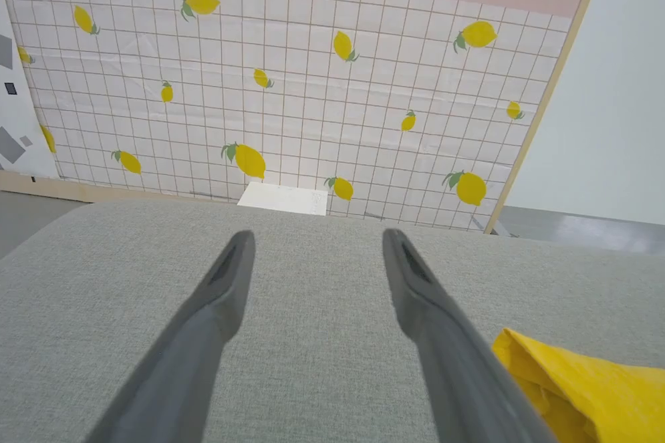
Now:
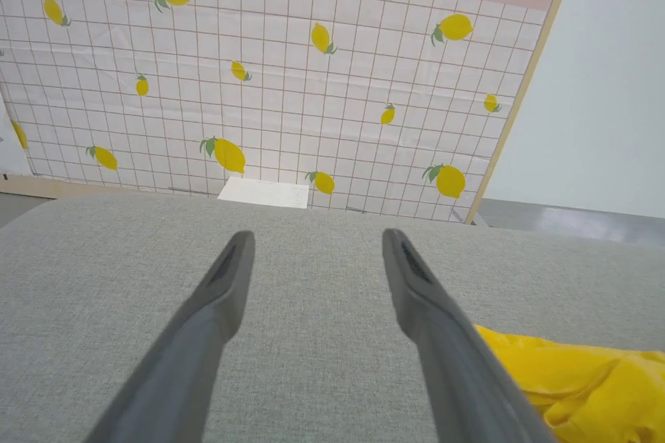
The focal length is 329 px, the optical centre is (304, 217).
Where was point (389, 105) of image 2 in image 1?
[410, 111]
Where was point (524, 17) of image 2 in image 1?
[549, 24]
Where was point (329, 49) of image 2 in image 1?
[351, 56]
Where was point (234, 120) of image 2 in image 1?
[256, 126]
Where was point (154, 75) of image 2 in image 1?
[178, 82]
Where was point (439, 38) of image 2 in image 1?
[461, 45]
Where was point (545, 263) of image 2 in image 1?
[573, 276]
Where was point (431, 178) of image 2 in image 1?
[451, 185]
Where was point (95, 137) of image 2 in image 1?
[120, 142]
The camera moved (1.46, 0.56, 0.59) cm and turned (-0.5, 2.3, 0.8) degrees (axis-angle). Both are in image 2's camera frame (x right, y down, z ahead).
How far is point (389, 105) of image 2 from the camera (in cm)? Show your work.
Match in image 1: (410, 111)
Lens distortion: small
Without the rotation = (410, 111) rotated by (0.5, -2.3, -0.8) degrees = (394, 108)
Shift in x = 394 - 389 = 5 px, too small to triangulate
Estimated depth ≈ 77.9 cm
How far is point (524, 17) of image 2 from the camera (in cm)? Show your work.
Match in image 1: (549, 24)
Lens distortion: too large to triangulate
Estimated depth ≈ 66.9 cm
